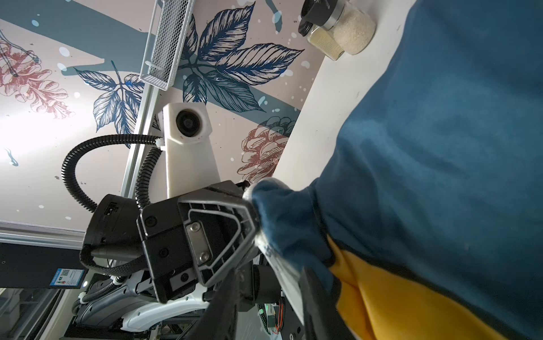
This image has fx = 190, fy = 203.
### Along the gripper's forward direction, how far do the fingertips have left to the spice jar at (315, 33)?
~0.398 meters

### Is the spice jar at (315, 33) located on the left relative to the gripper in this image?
No

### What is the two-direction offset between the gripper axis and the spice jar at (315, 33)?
0.090 meters to the right / 0.144 meters up

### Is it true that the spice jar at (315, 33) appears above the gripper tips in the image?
Yes

